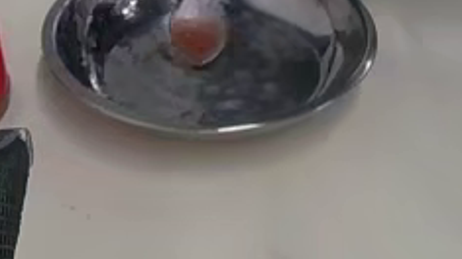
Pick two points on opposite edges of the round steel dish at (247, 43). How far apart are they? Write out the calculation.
Real size ≈ 13.7 cm
Edge pixels: (44, 43), (374, 43)
Size in the image = 374 - 44 = 330 px
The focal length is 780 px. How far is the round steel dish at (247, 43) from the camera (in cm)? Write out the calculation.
Distance = focal length · real size / size in the image = 780 · 13.7 / 330 = 32.4 cm
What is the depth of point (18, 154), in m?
0.10
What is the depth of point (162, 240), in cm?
26.6
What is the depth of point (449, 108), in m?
0.33
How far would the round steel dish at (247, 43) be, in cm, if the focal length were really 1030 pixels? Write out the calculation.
Distance = focal length · real size / size in the image = 1030 · 13.7 / 330 = 42.8 cm
